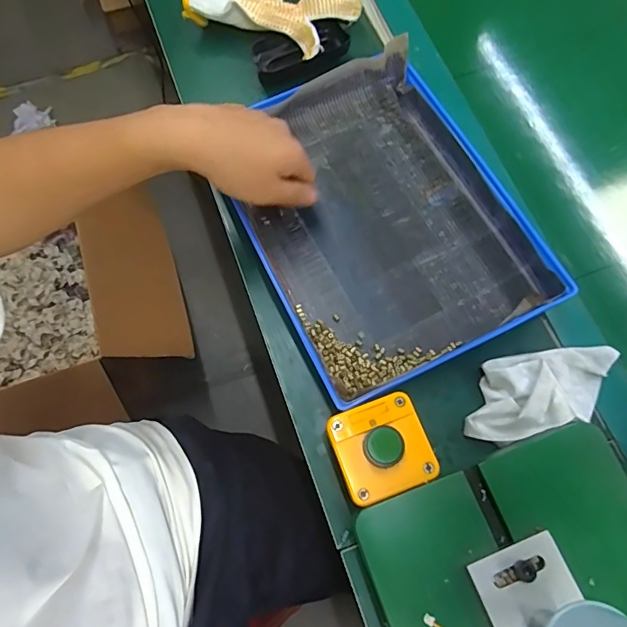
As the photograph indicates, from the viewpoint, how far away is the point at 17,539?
0.310 meters

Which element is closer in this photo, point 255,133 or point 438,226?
point 255,133

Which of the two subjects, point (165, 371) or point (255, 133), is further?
point (165, 371)

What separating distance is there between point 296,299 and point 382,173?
16.5cm

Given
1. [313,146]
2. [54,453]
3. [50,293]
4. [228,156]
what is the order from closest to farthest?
1. [228,156]
2. [54,453]
3. [313,146]
4. [50,293]

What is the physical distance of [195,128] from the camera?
0.354 metres

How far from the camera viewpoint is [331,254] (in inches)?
18.20

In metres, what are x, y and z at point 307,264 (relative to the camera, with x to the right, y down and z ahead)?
(-0.006, -0.048, 0.459)

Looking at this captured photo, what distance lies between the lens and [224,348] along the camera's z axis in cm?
120.7

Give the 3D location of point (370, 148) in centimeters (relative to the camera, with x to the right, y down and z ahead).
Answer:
(6.0, -17.6, 50.3)

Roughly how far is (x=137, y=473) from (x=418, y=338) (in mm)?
314

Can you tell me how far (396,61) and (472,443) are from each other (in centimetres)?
40.0

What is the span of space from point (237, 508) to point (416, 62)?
22.24 inches

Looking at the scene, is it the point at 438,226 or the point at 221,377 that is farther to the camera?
the point at 221,377

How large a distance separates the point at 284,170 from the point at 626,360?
355mm

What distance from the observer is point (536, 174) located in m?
0.507

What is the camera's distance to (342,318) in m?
0.435

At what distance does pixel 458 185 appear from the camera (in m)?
0.484

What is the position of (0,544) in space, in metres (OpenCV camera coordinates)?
(-0.189, 0.140, 0.285)

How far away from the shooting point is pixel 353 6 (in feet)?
1.806

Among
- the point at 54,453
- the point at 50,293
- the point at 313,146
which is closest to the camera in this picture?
the point at 54,453

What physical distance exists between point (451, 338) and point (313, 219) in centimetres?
17.7

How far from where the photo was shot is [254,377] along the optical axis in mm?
1196
